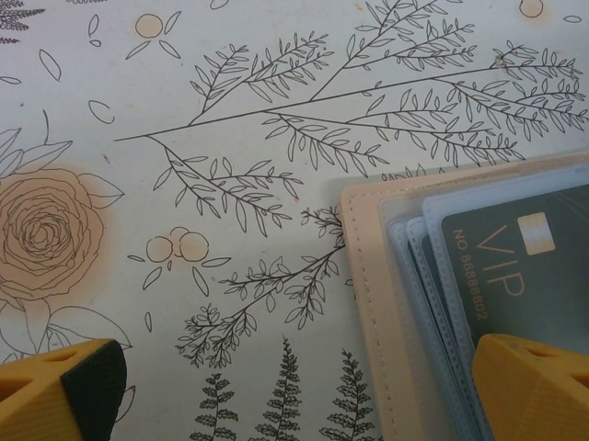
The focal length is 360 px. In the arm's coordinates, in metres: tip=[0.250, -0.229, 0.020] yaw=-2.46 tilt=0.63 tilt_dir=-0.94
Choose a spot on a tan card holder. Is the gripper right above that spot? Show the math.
Tan card holder: at (411, 411)
Where the gripper would land: (296, 347)
Error right in the picture: about 0.033 m
Error up in the picture: about -0.018 m
Picture right, in the arm's axes = (cos(yaw), sin(yaw)) = (cos(-2.46), sin(-2.46)) = (-0.777, -0.630)
Picture up, in the arm's axes = (-sin(yaw), cos(yaw)) = (0.630, -0.777)
Move = error right * picture right + error up * picture up = 0.033 * (-0.777, -0.630) + (-0.018) * (0.630, -0.777) = (-0.037, -0.007) m
Target = tip + move = (0.250, -0.229) + (-0.037, -0.007) = (0.213, -0.236) m
Distance to move = sqrt((-0.037)^2 + (-0.007)^2) = 0.038 m
Lined up (within 0.02 m)? 0.038 >= 0.02, so no
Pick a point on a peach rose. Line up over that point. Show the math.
Peach rose: at (50, 224)
Where the gripper would land: (296, 347)
Error right in the picture: about -0.076 m
Error up in the picture: about 0.038 m
Picture right, in the arm's axes = (cos(yaw), sin(yaw)) = (cos(-2.46), sin(-2.46)) = (-0.777, -0.630)
Picture up, in the arm's axes = (-sin(yaw), cos(yaw)) = (0.630, -0.777)
Move = error right * picture right + error up * picture up = -0.076 * (-0.777, -0.630) + 0.038 * (0.630, -0.777) = (0.083, 0.018) m
Target = tip + move = (0.250, -0.229) + (0.083, 0.018) = (0.333, -0.211) m
Distance to move = sqrt(0.083^2 + 0.018^2) = 0.085 m
Lined up before the move (within 0.02 m)? 0.085 >= 0.02, so no
